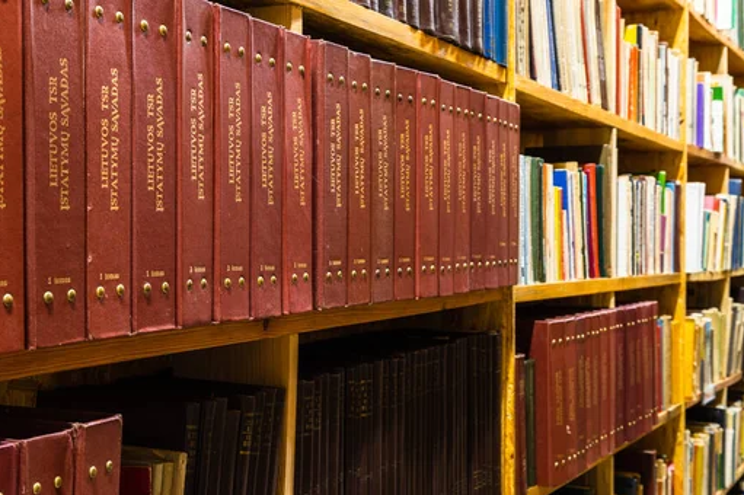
(1) Camera-to-wooden plank near x=590, y=287 range? (in feet)
Solution: Approximately 12.5 feet.
